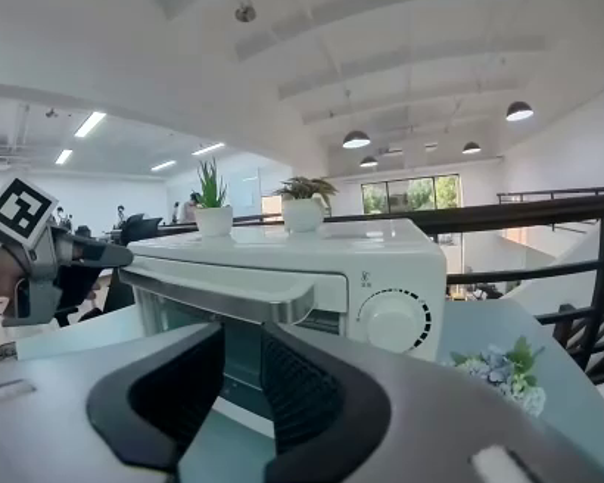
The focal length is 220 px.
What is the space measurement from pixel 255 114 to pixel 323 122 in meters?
1.762

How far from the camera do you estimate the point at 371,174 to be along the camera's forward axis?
5725mm

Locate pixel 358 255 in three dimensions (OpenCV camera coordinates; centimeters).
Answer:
(4.3, 1.1, 17.4)

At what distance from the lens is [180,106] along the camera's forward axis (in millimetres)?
2053

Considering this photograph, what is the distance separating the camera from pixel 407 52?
2848mm

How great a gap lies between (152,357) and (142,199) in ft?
19.423

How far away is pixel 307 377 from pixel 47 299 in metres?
0.315

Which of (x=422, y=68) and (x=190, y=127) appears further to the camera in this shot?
(x=422, y=68)

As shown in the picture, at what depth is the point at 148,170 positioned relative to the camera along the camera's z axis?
14.216 feet

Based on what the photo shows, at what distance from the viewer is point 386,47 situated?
2.777 m

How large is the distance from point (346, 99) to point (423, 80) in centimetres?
155.5

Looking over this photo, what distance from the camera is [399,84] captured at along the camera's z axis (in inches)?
142.68

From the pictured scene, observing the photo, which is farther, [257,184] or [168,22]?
[257,184]

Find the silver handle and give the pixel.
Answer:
(236, 286)

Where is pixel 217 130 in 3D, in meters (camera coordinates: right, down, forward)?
(-1.138, -1.558, 2.686)

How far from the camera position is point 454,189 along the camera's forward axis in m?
5.334

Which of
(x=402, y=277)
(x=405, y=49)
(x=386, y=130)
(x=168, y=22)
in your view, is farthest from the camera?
(x=386, y=130)

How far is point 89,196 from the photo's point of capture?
3.500 m
